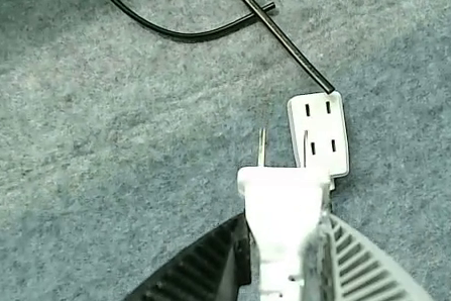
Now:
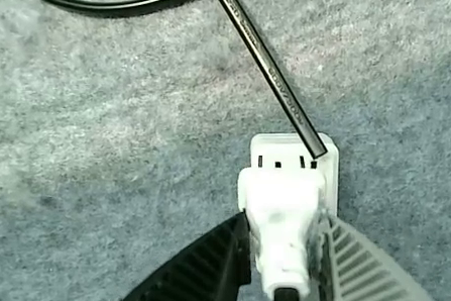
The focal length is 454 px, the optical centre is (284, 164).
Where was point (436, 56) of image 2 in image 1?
[387, 41]
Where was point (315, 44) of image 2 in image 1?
[316, 43]
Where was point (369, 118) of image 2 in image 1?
[355, 83]
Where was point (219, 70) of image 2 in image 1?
[263, 64]
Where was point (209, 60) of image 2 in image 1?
[256, 59]
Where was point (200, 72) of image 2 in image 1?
[252, 66]
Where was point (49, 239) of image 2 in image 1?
[168, 183]
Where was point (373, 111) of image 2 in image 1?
[357, 78]
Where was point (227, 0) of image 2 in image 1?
[265, 22]
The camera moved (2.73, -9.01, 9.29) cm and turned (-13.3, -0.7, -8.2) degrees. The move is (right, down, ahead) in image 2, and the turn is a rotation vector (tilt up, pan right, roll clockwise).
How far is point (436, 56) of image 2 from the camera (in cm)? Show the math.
Same point in image 1: (387, 41)
Lens distortion: small
Without the rotation = (387, 41) rotated by (13.3, 0.7, 8.2) degrees = (429, -64)
Parallax in y = -64 - 56 = -120 px
Pixels from centre = -64 - 164 = -228 px
Depth = (focal length * move down - pixels from centre * move ahead) / parallax = (454 * (-9.01) - (-228) * 9.29) / (-120) = (-4090.54 - (-2118.12)) / (-120) = -1972.42 / (-120) = 16.4 cm
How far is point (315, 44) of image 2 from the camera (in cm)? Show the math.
Same point in image 1: (316, 43)
Lens distortion: small
Without the rotation = (316, 43) rotated by (13.3, 0.7, 8.2) degrees = (352, -72)
Parallax in y = -72 - 44 = -116 px
Pixels from centre = -72 - 164 = -236 px
Depth = (focal length * move down - pixels from centre * move ahead) / parallax = (454 * (-9.01) - (-236) * 9.29) / (-116) = (-4090.54 - (-2192.44)) / (-116) = -1898.1 / (-116) = 16.4 cm
